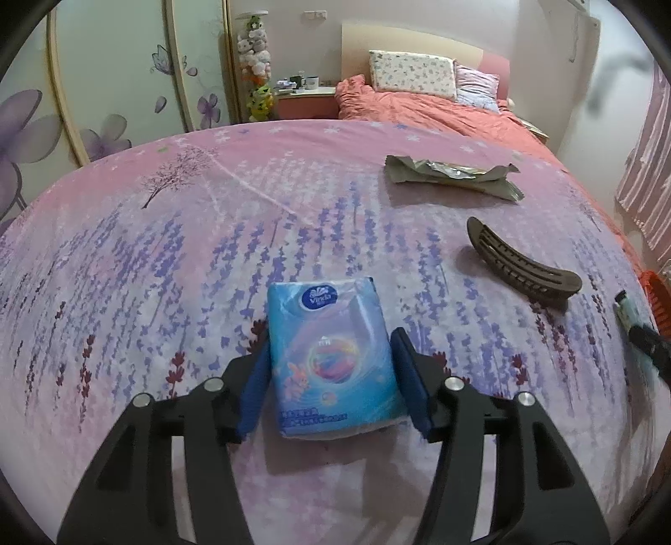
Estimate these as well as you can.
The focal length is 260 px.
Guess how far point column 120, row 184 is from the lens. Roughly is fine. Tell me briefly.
Depth: 251 mm.

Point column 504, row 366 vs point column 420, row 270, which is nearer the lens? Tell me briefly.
Point column 504, row 366, by the look of it.

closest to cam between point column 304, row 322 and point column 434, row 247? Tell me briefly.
Point column 304, row 322 is closest.

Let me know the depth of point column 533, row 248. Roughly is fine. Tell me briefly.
I'd say 177 mm.

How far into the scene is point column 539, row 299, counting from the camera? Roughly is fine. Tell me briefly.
It's 144 mm away.

